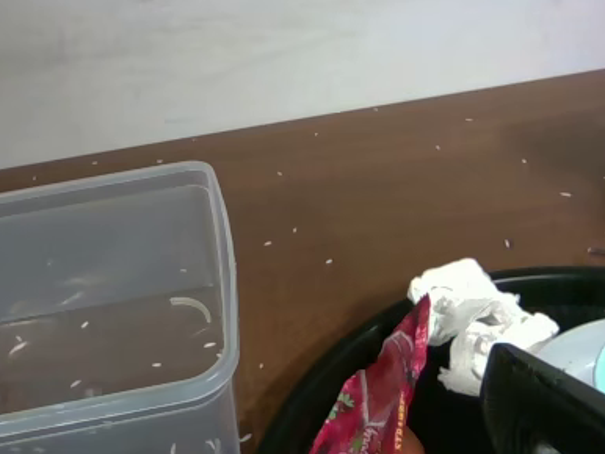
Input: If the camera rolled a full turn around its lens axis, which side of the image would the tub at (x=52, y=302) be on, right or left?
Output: left
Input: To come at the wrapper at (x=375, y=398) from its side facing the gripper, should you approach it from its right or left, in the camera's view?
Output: left
